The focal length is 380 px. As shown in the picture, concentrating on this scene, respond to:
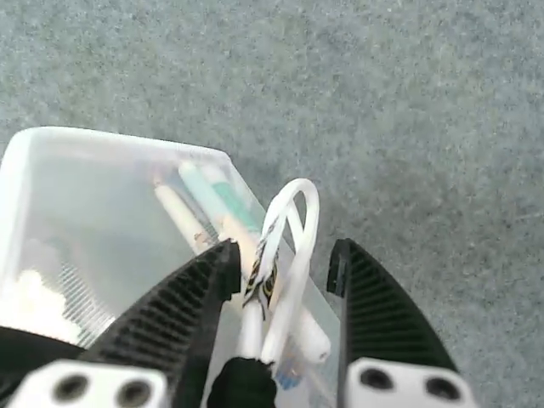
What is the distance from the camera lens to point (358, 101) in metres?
0.257

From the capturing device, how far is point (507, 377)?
0.271m

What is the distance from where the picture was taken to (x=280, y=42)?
0.256 metres

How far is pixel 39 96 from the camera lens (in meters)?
0.269

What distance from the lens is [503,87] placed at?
0.251 meters

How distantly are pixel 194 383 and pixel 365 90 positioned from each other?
219 millimetres

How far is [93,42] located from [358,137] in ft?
0.626

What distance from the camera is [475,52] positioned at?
9.84 inches

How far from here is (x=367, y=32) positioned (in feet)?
0.828

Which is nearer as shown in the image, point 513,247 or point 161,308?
point 161,308

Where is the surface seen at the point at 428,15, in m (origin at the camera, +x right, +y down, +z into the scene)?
(0.104, -0.118, 0.249)

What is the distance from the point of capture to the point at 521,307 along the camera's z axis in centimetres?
26.5

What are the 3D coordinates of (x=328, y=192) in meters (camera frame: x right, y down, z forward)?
(0.042, -0.005, 0.264)

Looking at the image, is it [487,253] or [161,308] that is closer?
[161,308]

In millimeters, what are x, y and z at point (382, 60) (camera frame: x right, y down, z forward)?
(75, -91, 253)

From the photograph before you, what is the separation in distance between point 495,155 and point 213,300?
9.00 inches

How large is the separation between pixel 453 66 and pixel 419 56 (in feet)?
0.075

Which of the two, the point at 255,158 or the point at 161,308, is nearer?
the point at 161,308

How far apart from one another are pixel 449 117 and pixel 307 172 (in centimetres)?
9.9

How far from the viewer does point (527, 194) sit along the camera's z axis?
0.843 ft

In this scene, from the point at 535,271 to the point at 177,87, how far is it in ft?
0.895
